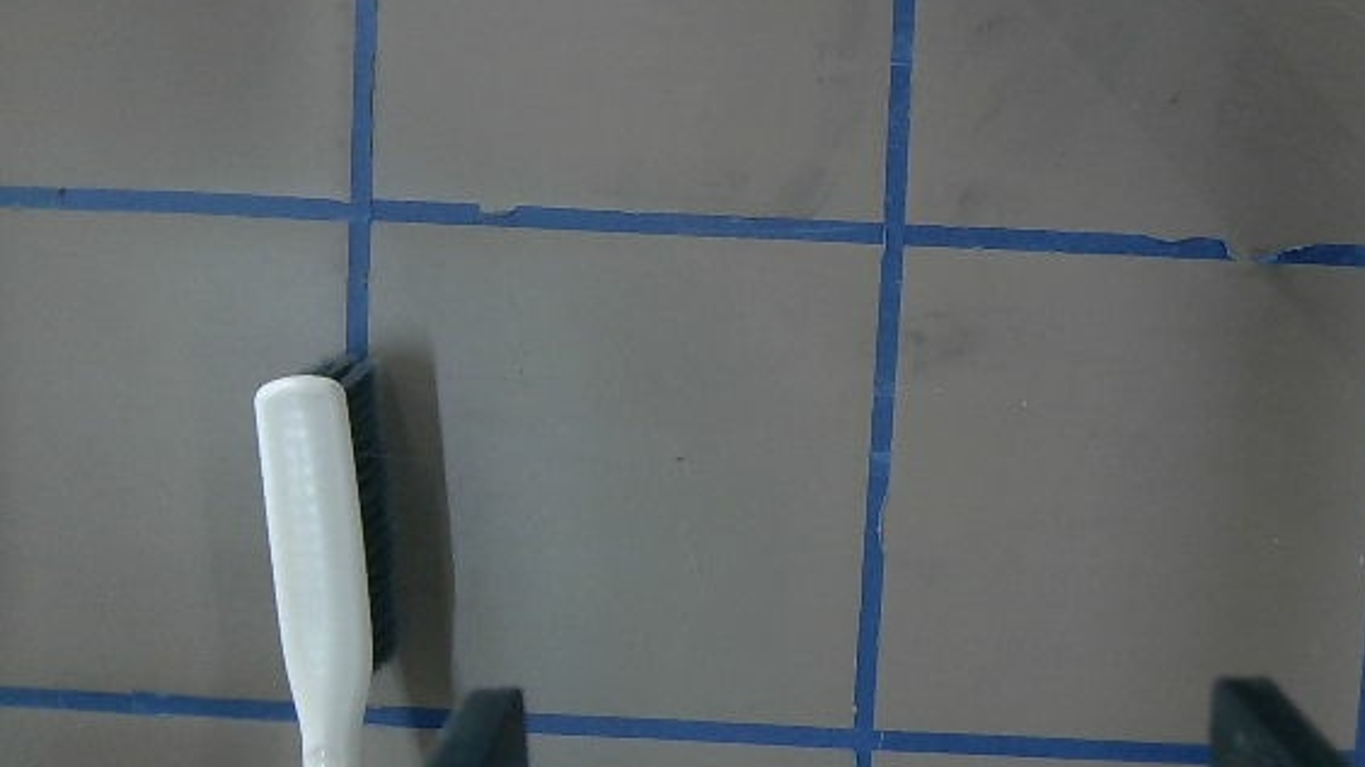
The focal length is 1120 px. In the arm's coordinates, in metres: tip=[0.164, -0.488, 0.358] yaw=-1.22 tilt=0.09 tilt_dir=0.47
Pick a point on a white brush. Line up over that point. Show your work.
White brush: at (303, 410)
Spot straight below the gripper: (817, 421)
Offset right in the image ≈ -0.212 m
Offset up in the image ≈ 0.014 m
Image right, in the arm's axes = (cos(yaw), sin(yaw)) = (cos(-1.22), sin(-1.22)) = (0.344, -0.939)
Image up, in the arm's axes = (-sin(yaw), cos(yaw)) = (0.939, 0.344)
Move = offset right × image right + offset up × image up = -0.212 × (0.344, -0.939) + 0.014 × (0.939, 0.344) = (-0.060, 0.204) m
Target = tip + move = (0.164, -0.488) + (-0.060, 0.204) = (0.104, -0.284) m
Length of the move = √((-0.060)² + 0.204²) = 0.213 m
Lined up to begin with (within 0.02 m)? 0.213 ≥ 0.02, so no
